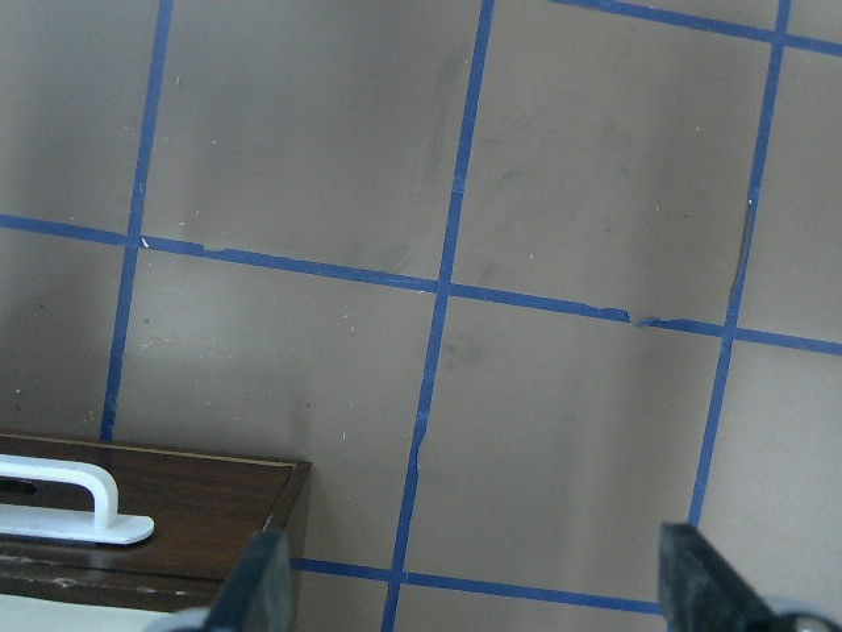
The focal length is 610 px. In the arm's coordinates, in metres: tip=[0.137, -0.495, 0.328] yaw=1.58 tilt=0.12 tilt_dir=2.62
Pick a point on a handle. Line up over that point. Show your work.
Handle: at (103, 526)
Going straight down, the gripper lands at: (418, 389)
Error right in the picture ≈ -0.192 m
Error up in the picture ≈ -0.059 m
Picture right, in the arm's axes = (cos(yaw), sin(yaw)) = (cos(1.58), sin(1.58)) = (-0.009, 1.000)
Picture up, in the arm's axes = (-sin(yaw), cos(yaw)) = (-1.000, -0.009)
Move = error right × picture right + error up × picture up = -0.192 × (-0.009, 1.000) + (-0.059) × (-1.000, -0.009) = (0.061, -0.191) m
Goal = tip + move = (0.137, -0.495) + (0.061, -0.191) = (0.198, -0.686) m
Length of the move = √(0.061² + (-0.191)²) = 0.201 m
Lined up before the move (within 0.02 m)? 0.201 ≥ 0.02, so no
